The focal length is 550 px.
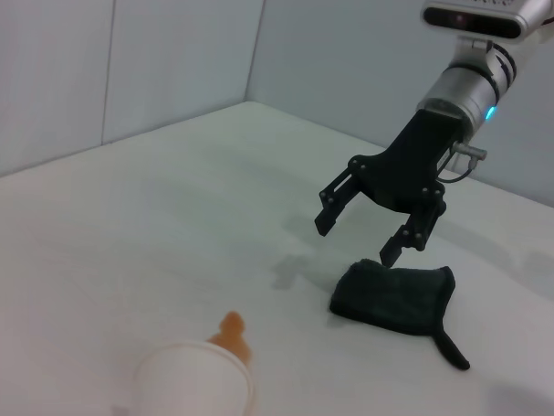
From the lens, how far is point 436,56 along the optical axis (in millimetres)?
891

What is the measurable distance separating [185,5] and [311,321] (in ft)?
1.58

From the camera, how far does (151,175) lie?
26.29 inches

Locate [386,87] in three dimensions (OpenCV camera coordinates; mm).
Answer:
(183, -202, 938)

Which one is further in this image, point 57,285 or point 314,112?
point 314,112

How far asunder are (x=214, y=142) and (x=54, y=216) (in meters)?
0.32

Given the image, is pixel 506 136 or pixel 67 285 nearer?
pixel 67 285

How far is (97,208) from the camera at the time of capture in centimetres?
57.0

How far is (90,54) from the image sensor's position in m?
0.63

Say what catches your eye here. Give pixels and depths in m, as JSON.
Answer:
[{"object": "rag", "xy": [393, 295], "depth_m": 0.523}]

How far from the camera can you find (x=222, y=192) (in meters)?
0.67

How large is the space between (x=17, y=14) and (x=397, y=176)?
1.244 feet

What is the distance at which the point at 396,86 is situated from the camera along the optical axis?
93.1cm

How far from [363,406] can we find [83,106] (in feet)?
1.51

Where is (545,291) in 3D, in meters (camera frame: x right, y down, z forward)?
(0.301, 0.093, 0.635)

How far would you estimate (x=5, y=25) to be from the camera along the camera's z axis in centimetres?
51.2

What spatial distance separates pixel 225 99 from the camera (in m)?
0.97

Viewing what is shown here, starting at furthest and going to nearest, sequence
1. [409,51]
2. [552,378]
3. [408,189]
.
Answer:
1. [409,51]
2. [552,378]
3. [408,189]
